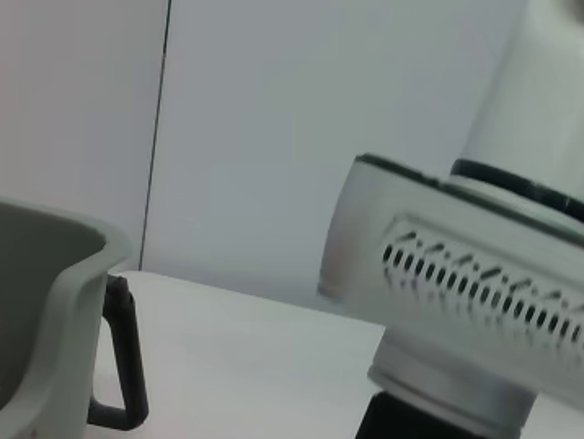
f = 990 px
Which one is more in the foreground, the spot at pixel <103, 82> or the spot at pixel <229, 410>? Answer: the spot at pixel <229, 410>
Camera distance of the spot at pixel <276, 420> (centimetres)? Answer: 68.1 cm
I want to know how far the spot at pixel <90, 203> is from the camera. (Unit: centimetres) Answer: 88.5 cm
The spot at pixel <141, 426> — depth (centimetres)? Answer: 64.9 cm
Q: distance between the spot at pixel <467, 15> and the spot at pixel <511, 239> (centimetres)? Answer: 58.1 cm
